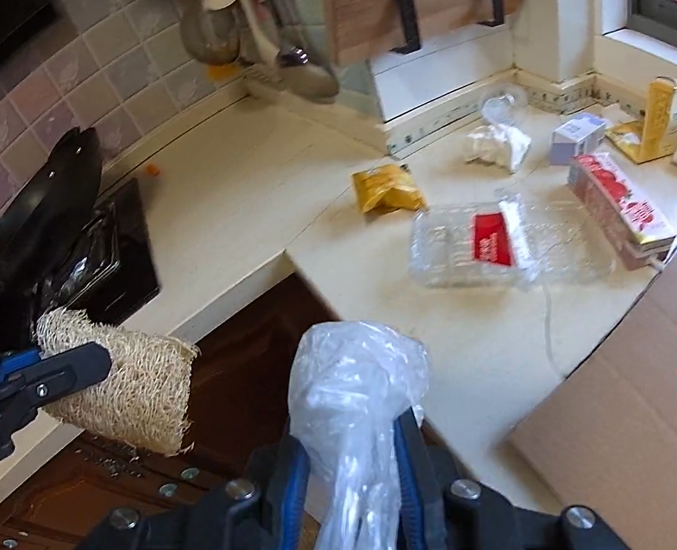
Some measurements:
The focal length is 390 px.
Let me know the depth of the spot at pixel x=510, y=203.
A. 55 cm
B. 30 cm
B. 30 cm
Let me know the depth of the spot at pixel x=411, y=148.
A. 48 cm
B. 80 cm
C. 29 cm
A. 48 cm
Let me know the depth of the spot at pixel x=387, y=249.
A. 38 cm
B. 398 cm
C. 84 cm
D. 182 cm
A. 38 cm
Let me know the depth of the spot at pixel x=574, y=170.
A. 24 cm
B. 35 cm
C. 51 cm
B. 35 cm
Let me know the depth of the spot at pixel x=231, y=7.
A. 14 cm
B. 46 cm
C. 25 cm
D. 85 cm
B. 46 cm
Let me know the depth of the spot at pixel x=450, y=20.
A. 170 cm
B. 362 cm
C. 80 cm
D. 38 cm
D. 38 cm
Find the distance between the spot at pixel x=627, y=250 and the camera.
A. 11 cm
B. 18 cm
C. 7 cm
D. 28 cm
D. 28 cm
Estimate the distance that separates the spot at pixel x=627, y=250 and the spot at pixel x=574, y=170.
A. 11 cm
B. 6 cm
A. 11 cm
